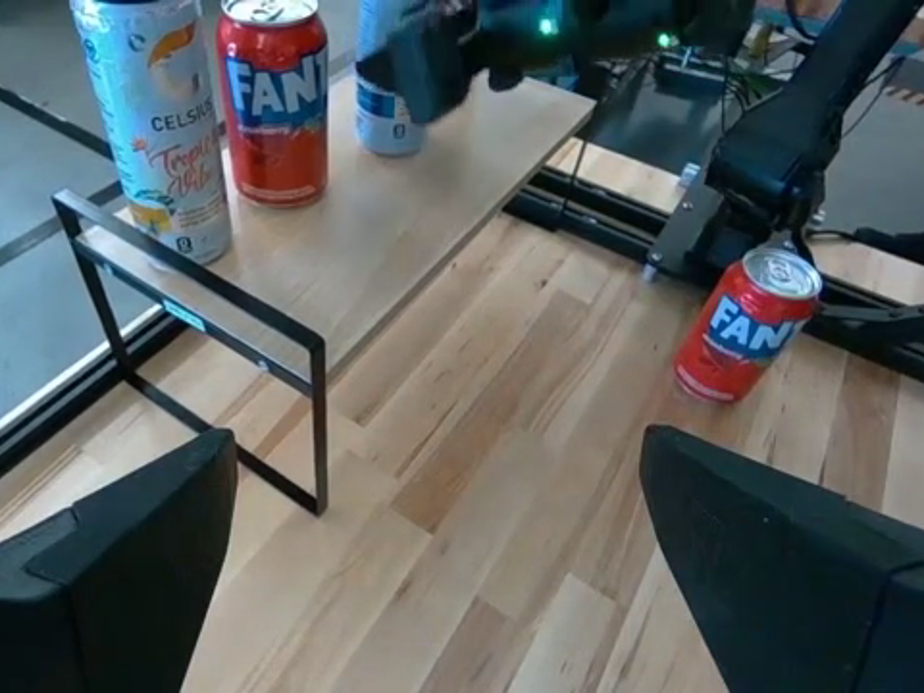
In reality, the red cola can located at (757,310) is 6.4 cm wide.
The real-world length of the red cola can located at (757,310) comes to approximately 13.3 cm.
